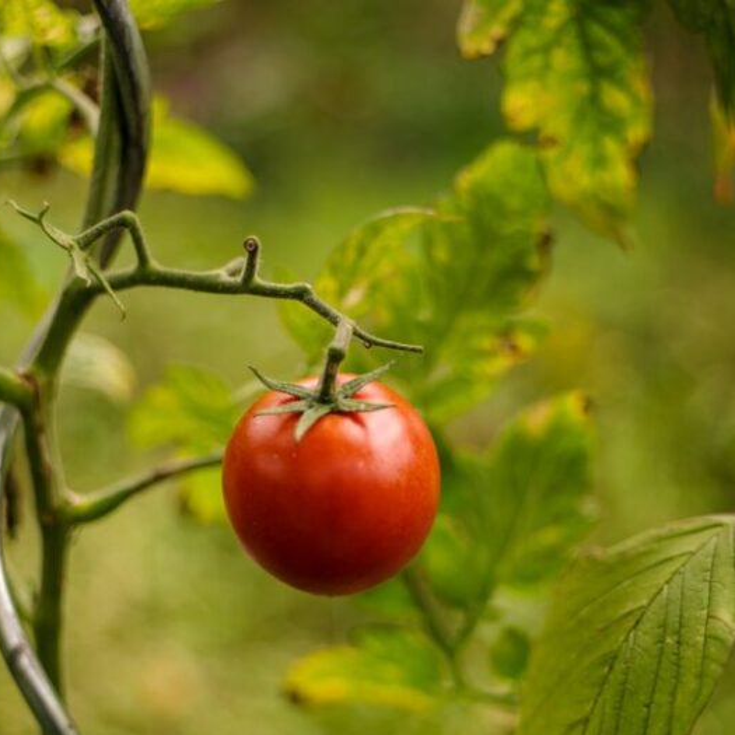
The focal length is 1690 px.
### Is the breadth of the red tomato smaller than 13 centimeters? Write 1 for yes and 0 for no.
1

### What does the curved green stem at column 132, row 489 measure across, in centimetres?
To grasp the curved green stem at column 132, row 489, the gripper must open about 0.5 centimeters.

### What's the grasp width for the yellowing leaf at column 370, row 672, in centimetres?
The yellowing leaf at column 370, row 672 is roughly 2.6 centimeters across.

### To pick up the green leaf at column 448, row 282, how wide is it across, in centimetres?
The green leaf at column 448, row 282 is approximately 6.4 centimeters in width.

